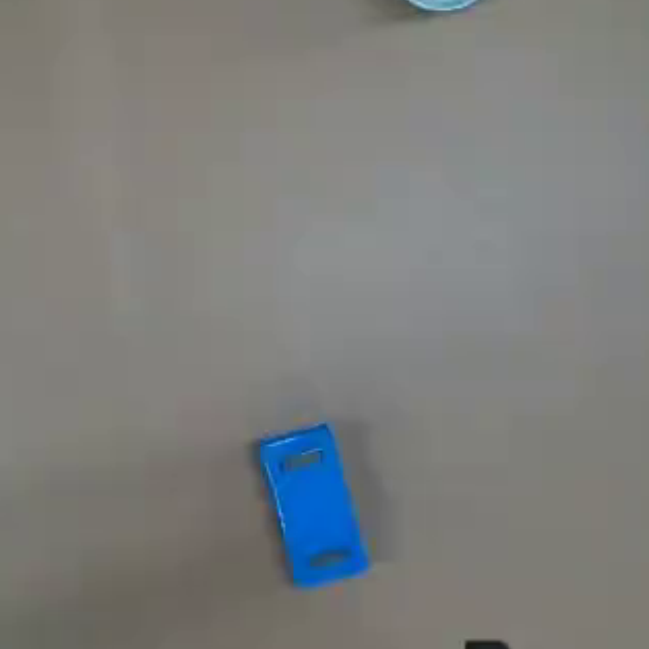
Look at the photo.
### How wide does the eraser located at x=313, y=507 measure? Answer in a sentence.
The span of the eraser located at x=313, y=507 from edge to edge is 55 mm.

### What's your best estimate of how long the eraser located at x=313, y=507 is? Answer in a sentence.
The longest visible dimension of the eraser located at x=313, y=507 is 110 mm.

